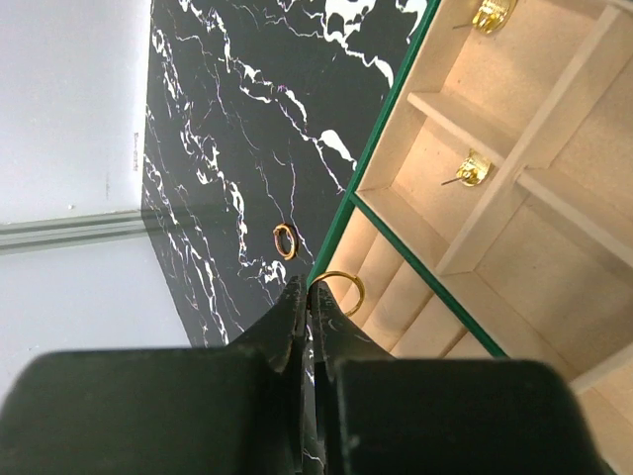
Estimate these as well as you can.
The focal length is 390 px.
[request] What distance separates the tan compartmented tray at pixel <554, 237> from the camera? A rough figure will do.
[reply] I'd say 11 cm.
[request] What distance separates point <276, 177> from the camera? A rough figure will do.
[reply] I'd say 24 cm.
[request] What distance separates point <442, 35> from the camera? A rough figure will do.
[reply] I'd say 12 cm.
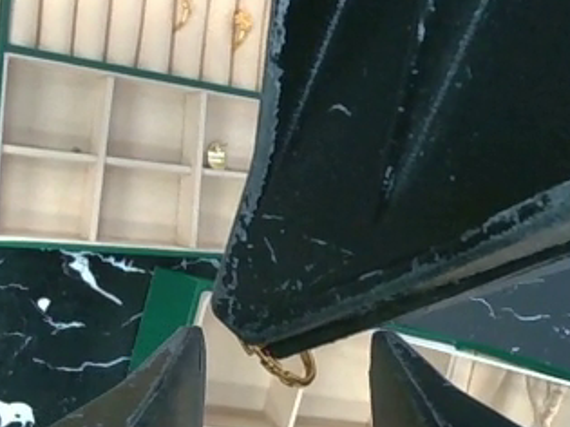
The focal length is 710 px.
[request] What distance separates point <540, 301> from the camera? A rough figure will do.
[reply] I'd say 53 cm.
[request] What distance separates point <330, 47> from the camera? A rough figure will do.
[reply] I'd say 10 cm.
[request] What distance separates point <53, 398> from the camera? A rough figure will do.
[reply] I'd say 35 cm.
